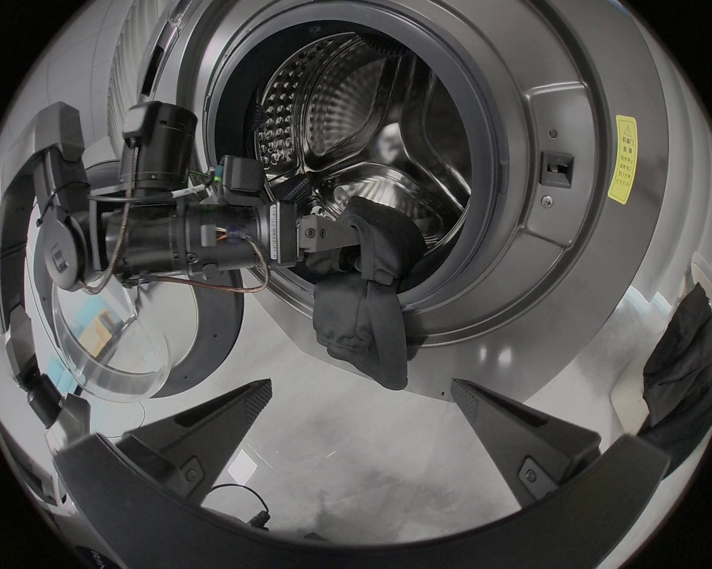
[request] Check whether the distance from the camera to the spot at (242, 264) is below 31 centimeters.
a) No
b) Yes
[reply] b
[request] Check whether the distance from the camera to the garment near (364, 318) is below 10 centimeters.
a) No
b) Yes
[reply] a
[request] Check whether the distance from the camera to the spot at (476, 240) is below 5 centimeters.
a) Yes
b) No
[reply] b
[request] Check whether the distance from the camera to the spot at (511, 202) is below 18 centimeters.
a) Yes
b) No
[reply] a
[request] Check whether the distance from the camera to the spot at (450, 446) is below 60 centimeters.
a) Yes
b) No
[reply] a
